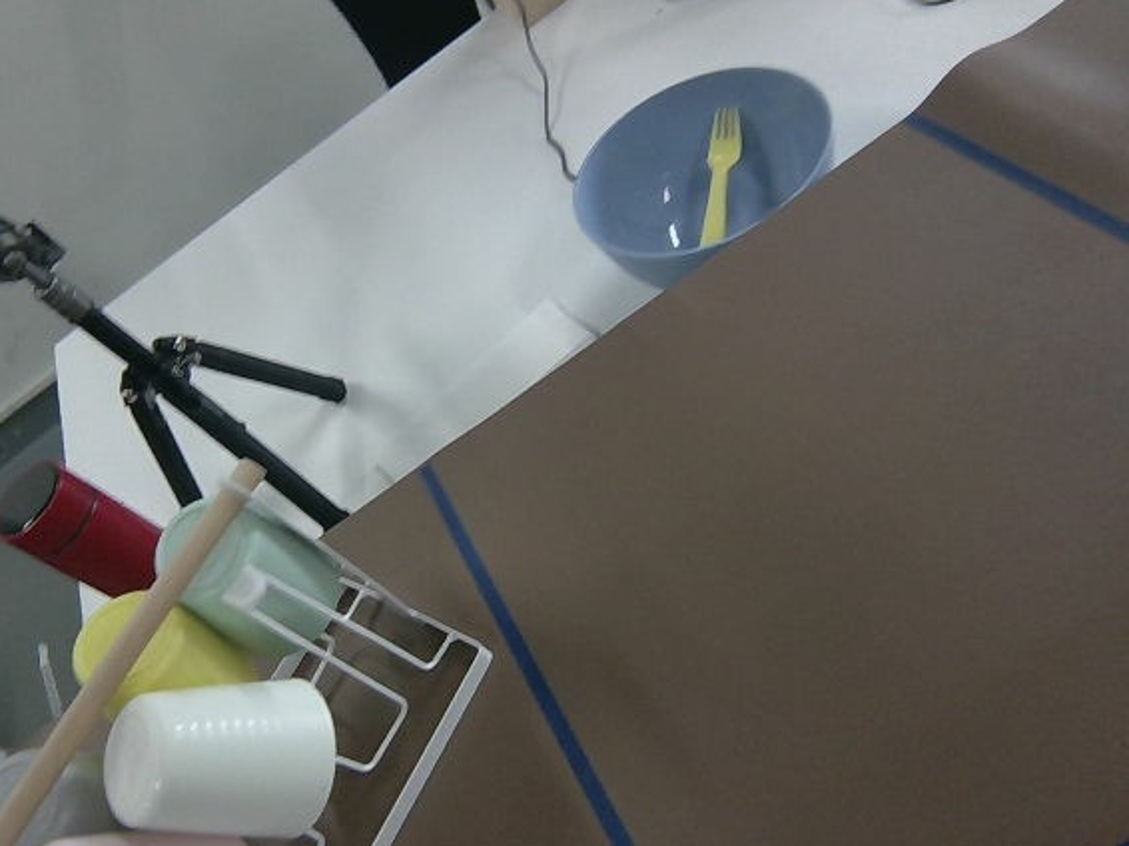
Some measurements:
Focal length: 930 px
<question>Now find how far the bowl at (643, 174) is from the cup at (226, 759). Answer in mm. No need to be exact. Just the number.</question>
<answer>550</answer>
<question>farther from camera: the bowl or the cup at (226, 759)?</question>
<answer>bowl</answer>
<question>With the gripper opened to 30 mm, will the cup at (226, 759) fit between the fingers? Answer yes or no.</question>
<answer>no</answer>
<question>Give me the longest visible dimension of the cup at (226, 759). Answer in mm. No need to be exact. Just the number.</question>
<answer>101</answer>
